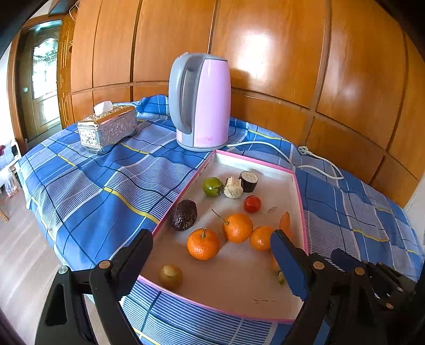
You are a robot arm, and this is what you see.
Q: Give me the width of the red tomato at pixel (252, 204), please. (in millimeters) Just the number.
A: 30
Q: How far into the scene is the red tomato at pixel (252, 204), counting from the camera? (in millimeters) Just the number.
A: 247
Q: checking depth order, the brownish-green round fruit at pixel (170, 276) or the green tomato at pixel (212, 186) nearer the camera?
A: brownish-green round fruit
Q: Determine whether the green tomato at pixel (212, 186) is narrower than 46 millimetres. Write 1 for yes and 0 for no.
A: 1
Q: nearer the camera? the pale cut chunk at pixel (233, 188) or the silver tissue box at pixel (109, 128)
A: pale cut chunk
Q: Give me the range from the camera to the pink kettle at pixel (205, 106). (in millimeters) Just the number.
A: 332
